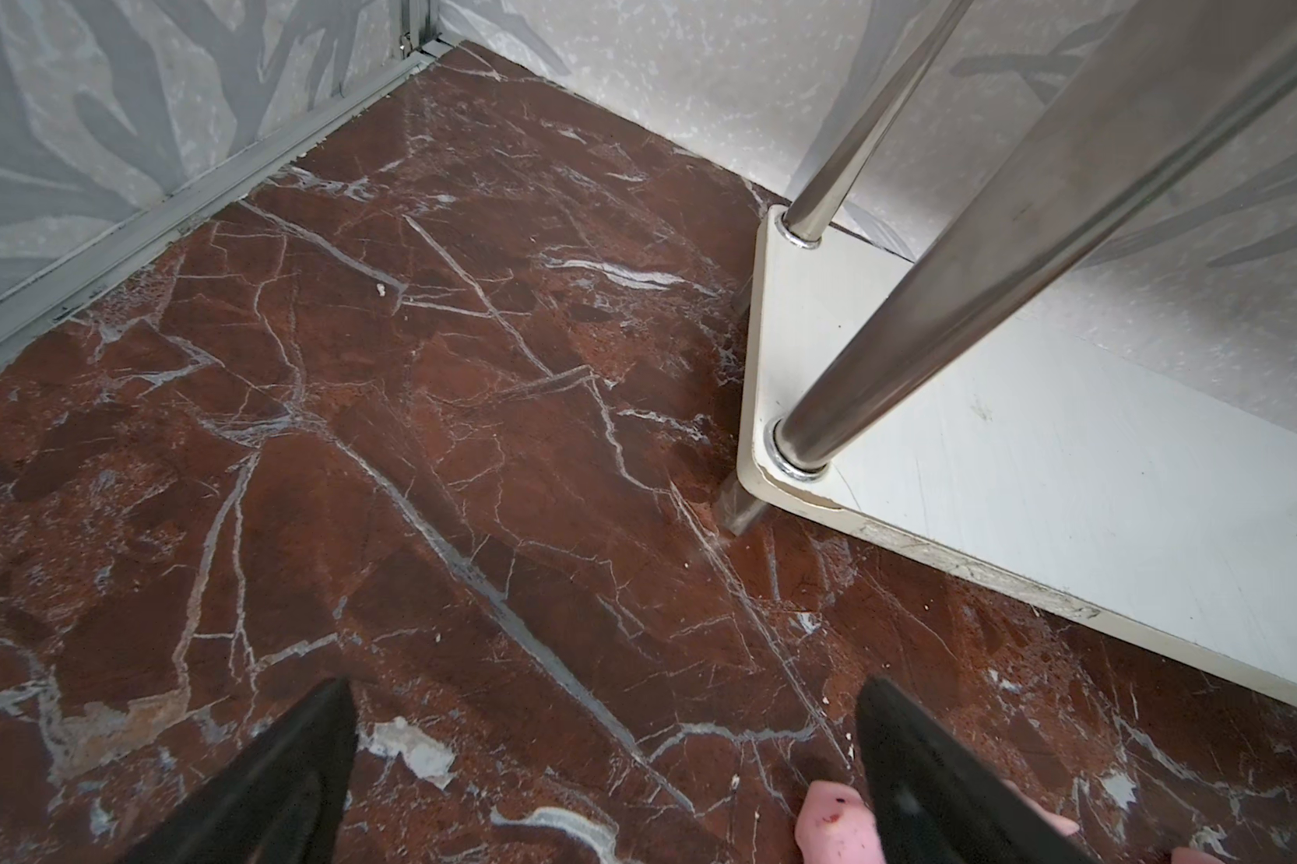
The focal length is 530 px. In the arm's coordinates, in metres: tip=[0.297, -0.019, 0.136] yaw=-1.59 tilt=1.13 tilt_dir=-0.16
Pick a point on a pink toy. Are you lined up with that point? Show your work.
Pink toy: at (837, 833)
Where the gripper would land, going straight down: (501, 777)
Error right in the image ≈ 0.121 m
Error up in the image ≈ -0.017 m
Image right, in the arm's axes = (cos(yaw), sin(yaw)) = (cos(-1.59), sin(-1.59)) = (-0.019, -1.000)
Image up, in the arm's axes = (-sin(yaw), cos(yaw)) = (1.000, -0.019)
Move = error right × image right + error up × image up = 0.121 × (-0.019, -1.000) + (-0.017) × (1.000, -0.019) = (-0.019, -0.121) m
Goal = tip + move = (0.297, -0.019) + (-0.019, -0.121) = (0.278, -0.140) m
Length of the move = √((-0.019)² + (-0.121)²) = 0.122 m
Lined up (within 0.02 m)? 0.122 ≥ 0.02, so no
